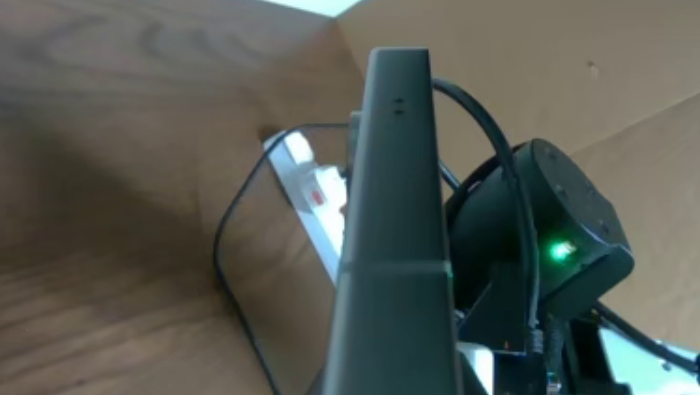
From the camera, how far is the spot at (68, 386)? Answer: Roughly 0.396 m.
Work out how far the spot at (466, 19) is from the camera's viewpoint. Answer: I'd say 0.978 m.
Is the spot at (141, 384) in front of the spot at (693, 231), as seen from the camera? (yes/no) Answer: Yes.
The spot at (650, 266) is how far from the camera? Answer: About 0.937 m from the camera.
closer to camera: the spot at (592, 212) or the spot at (322, 199)? Answer: The spot at (592, 212), by the look of it.
